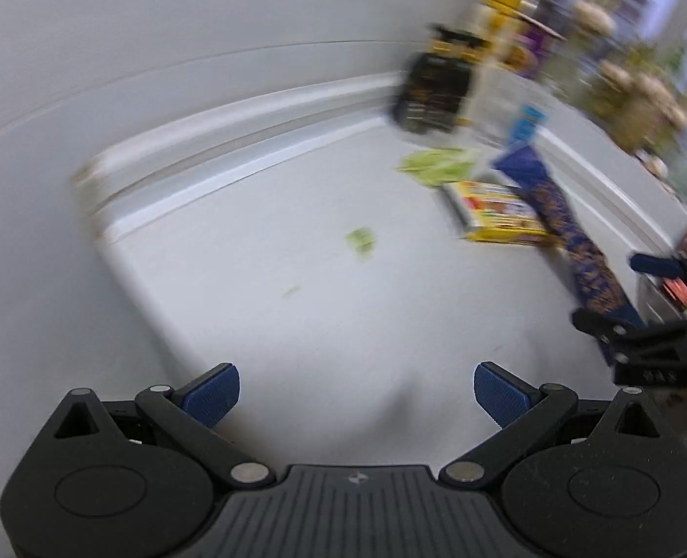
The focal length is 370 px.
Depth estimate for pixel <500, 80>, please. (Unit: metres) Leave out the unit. 0.451
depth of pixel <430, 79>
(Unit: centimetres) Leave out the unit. 37.2
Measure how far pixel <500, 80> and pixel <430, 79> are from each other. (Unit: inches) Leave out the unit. 6.7
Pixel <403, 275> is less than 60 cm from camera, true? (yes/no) yes
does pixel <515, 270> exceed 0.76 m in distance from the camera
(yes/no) no
